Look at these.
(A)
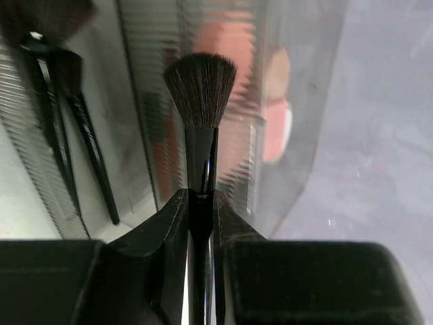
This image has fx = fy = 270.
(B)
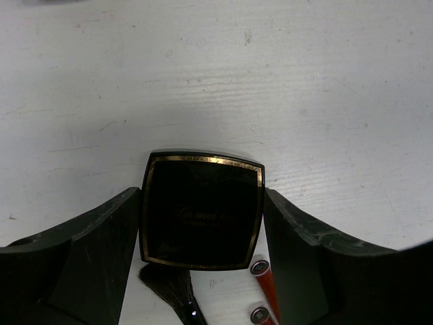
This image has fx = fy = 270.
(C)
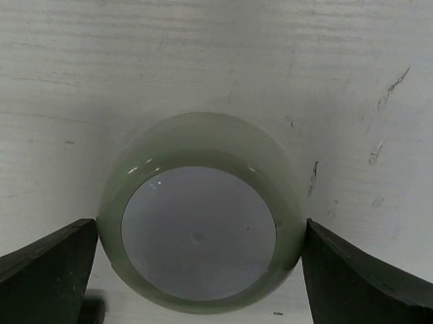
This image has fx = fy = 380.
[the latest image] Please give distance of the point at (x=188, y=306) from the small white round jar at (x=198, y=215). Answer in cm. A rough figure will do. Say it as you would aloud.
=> four centimetres
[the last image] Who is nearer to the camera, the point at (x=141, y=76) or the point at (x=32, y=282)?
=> the point at (x=32, y=282)
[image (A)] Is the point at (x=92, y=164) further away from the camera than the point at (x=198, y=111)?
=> yes
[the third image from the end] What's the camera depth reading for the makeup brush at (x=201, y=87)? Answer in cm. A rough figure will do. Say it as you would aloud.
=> thirteen centimetres
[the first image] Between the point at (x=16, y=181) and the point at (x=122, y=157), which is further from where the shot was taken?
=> the point at (x=122, y=157)
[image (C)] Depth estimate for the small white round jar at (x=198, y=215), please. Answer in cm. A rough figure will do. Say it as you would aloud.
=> thirteen centimetres
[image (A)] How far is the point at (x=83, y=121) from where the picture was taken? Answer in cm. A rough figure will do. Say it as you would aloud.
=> twenty-two centimetres
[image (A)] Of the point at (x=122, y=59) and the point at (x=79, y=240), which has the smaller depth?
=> the point at (x=79, y=240)
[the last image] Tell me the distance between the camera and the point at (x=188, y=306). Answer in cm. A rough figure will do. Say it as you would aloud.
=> fourteen centimetres
